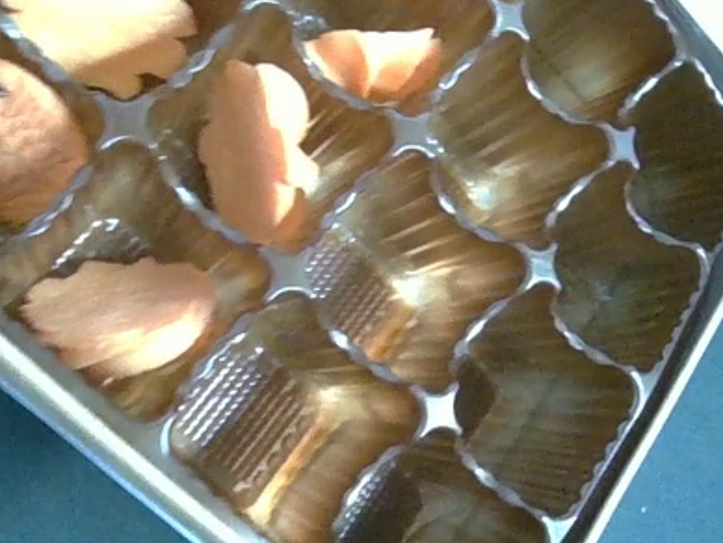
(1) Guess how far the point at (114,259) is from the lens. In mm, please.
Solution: ~181 mm.
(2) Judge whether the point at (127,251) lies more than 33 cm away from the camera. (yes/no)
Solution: No.
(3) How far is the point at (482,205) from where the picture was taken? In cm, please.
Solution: ~22.6 cm.
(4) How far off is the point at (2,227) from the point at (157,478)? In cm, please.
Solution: ~6.8 cm.
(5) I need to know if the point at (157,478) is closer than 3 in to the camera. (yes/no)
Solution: No.
